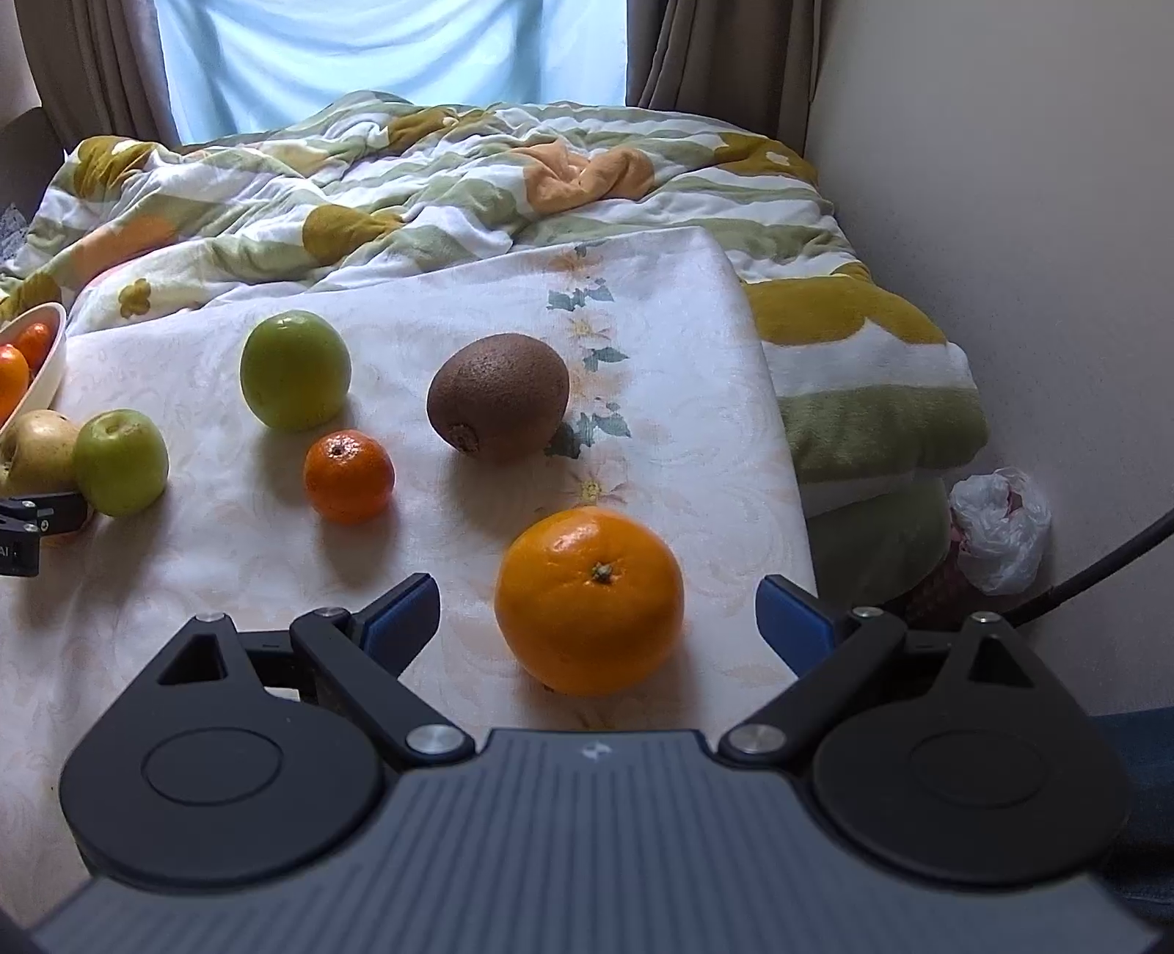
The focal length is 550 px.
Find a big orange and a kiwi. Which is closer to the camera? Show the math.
Big orange: pixel (588, 601), depth ≈ 14.2 cm
Kiwi: pixel (499, 395), depth ≈ 19.6 cm
Compare the depths: 14.2 < 19.6
Answer: big orange
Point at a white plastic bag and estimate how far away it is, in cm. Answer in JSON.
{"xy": [1000, 511], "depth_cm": 49.8}
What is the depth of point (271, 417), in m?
0.210
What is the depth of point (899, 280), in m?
0.775
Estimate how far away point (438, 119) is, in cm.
90.1
